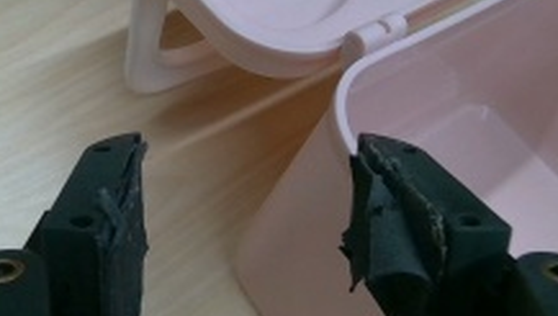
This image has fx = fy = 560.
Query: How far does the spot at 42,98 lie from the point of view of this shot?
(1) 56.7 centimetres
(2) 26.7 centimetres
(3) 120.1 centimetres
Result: 2
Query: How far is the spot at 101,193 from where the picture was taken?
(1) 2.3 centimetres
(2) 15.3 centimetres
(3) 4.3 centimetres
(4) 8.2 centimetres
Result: 4
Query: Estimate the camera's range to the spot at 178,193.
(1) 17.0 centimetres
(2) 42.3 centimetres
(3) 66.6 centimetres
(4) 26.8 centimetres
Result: 4
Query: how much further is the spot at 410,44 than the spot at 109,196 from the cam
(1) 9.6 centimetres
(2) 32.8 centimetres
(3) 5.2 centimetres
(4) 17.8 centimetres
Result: 1
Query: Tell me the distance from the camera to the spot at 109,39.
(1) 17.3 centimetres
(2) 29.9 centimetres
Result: 2
